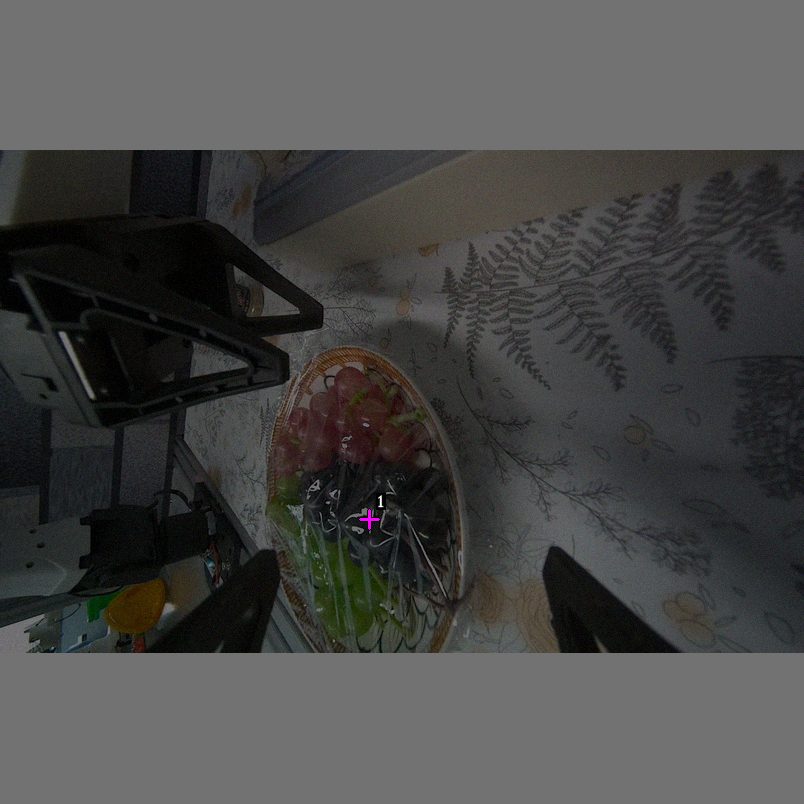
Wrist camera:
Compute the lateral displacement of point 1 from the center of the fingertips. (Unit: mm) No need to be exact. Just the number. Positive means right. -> -21
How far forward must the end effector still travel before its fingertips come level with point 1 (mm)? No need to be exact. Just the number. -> 49
